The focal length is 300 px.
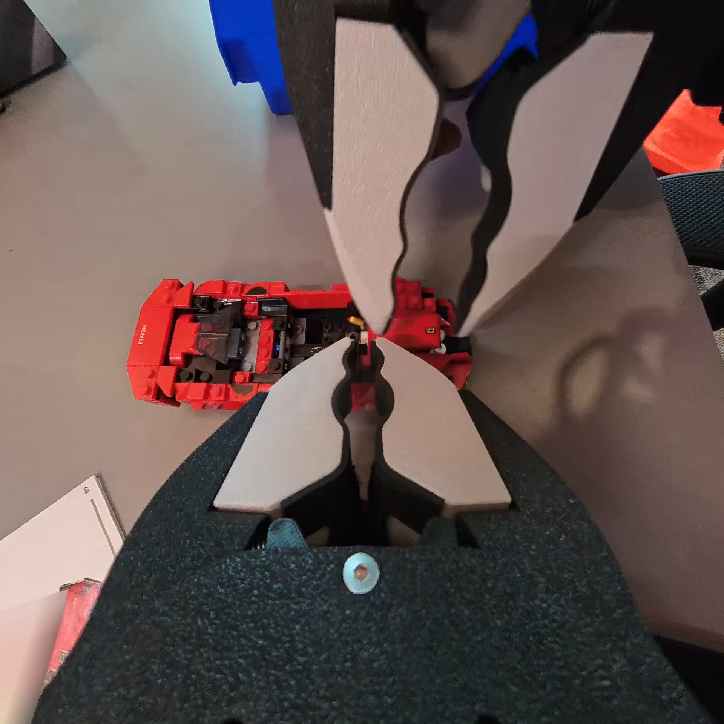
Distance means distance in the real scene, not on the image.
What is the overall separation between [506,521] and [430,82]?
0.101 meters

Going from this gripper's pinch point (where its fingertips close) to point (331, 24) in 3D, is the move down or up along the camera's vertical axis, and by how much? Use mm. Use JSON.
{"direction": "up", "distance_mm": 66}

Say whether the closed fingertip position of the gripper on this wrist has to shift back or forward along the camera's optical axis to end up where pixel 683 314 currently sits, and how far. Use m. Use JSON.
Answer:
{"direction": "forward", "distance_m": 0.028}

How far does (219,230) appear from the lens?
211mm

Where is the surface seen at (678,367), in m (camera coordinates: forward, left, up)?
(0.163, -0.170, -0.003)

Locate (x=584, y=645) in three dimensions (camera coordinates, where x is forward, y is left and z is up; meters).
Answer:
(0.042, -0.031, -0.039)

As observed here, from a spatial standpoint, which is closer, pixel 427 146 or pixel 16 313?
pixel 427 146

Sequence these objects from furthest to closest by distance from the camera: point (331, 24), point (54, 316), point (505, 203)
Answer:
point (54, 316) → point (505, 203) → point (331, 24)

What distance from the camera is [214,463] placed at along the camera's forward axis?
7.3 centimetres

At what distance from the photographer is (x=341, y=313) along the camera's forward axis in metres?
0.181

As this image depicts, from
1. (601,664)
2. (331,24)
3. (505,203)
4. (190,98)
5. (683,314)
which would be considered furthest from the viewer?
(190,98)

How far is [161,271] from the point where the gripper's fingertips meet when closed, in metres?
0.154

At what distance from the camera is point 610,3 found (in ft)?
0.212

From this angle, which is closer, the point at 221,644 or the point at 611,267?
the point at 221,644

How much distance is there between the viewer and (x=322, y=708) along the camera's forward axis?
37 mm

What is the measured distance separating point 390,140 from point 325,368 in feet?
0.227

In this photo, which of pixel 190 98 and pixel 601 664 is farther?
pixel 190 98

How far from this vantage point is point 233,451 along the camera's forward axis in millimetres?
76

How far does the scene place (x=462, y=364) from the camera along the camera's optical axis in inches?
6.20

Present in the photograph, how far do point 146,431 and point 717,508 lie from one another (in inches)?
11.35

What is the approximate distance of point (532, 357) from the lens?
0.170 m

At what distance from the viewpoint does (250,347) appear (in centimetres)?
16.6

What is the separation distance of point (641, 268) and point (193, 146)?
0.325 m

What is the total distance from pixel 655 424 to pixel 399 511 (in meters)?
0.163

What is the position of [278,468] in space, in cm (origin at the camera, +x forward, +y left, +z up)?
(7.2, 2.0, -2.5)

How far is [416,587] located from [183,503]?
1.96 inches

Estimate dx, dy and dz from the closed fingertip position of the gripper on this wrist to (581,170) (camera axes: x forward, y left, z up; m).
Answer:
(-0.061, -0.060, 0.044)
